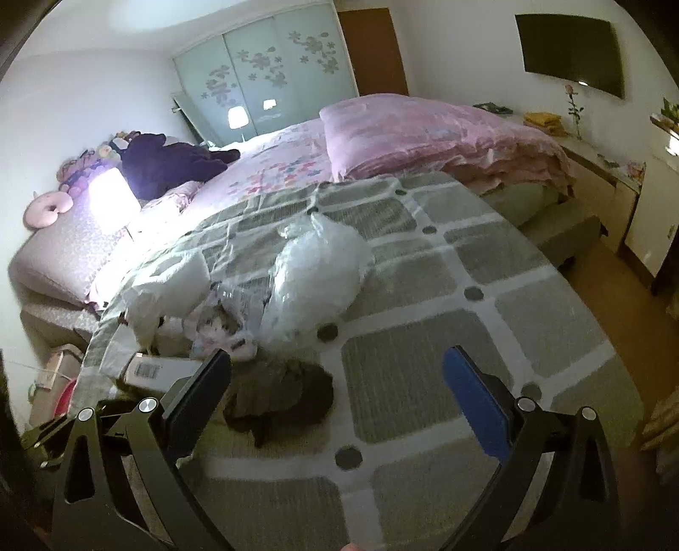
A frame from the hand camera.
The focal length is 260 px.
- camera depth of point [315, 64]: 253.0 cm
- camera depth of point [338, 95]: 284.8 cm
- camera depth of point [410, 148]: 60.2 cm
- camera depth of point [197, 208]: 95.9 cm
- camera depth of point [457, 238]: 24.9 cm
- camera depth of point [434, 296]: 20.5 cm
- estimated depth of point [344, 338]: 19.5 cm
